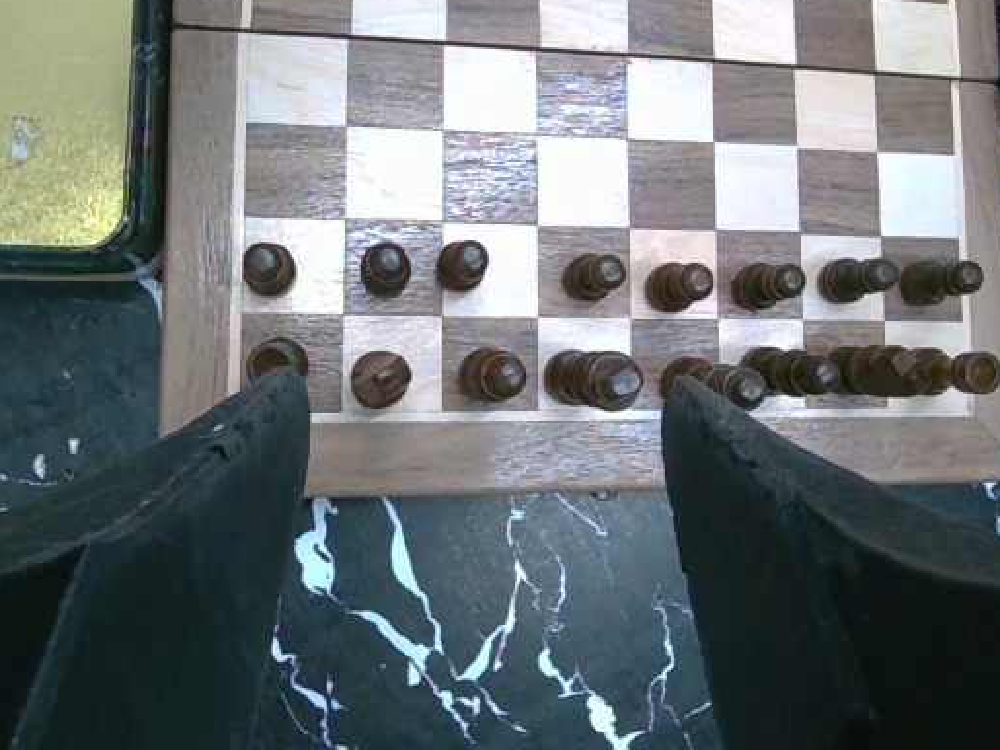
Question: Lateral offset, tool tip to the board at (x=445, y=121)?
Answer: left by 14 millimetres

Question: remaining fingertip advance to the board at (x=445, y=121)?
Answer: about 132 millimetres

